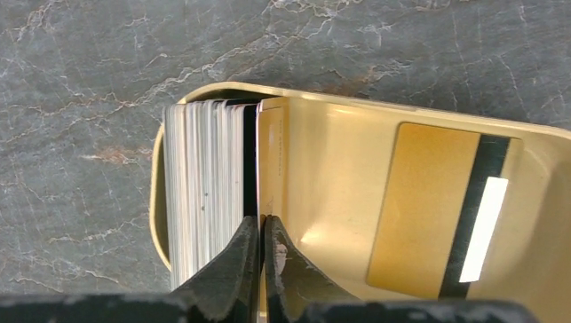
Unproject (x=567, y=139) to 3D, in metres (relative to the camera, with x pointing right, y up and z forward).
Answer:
(0.111, 0.008, 0.156)

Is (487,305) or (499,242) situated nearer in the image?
(487,305)

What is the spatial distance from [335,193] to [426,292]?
0.220ft

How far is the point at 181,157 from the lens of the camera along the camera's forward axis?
6.05 inches

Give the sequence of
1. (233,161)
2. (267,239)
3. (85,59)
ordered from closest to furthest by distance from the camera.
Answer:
(267,239) < (233,161) < (85,59)

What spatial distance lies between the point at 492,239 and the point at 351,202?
0.221 feet

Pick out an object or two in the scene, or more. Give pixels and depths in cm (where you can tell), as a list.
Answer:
- credit cards (206, 185): 15.1 cm
- upright tan card (272, 153)

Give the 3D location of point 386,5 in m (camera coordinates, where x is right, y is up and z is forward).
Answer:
(0.046, 0.071, 0.181)

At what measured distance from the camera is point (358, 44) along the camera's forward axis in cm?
18.7

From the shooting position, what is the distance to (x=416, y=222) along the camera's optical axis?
18.9 cm

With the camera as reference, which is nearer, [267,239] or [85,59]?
[267,239]

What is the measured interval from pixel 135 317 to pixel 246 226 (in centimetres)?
9.6

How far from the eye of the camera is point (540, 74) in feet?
0.567

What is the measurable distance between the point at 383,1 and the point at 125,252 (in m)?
0.205

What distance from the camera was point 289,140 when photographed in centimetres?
19.5

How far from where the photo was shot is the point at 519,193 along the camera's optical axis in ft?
0.587

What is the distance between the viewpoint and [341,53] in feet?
0.620

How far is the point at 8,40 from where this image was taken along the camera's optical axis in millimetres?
229
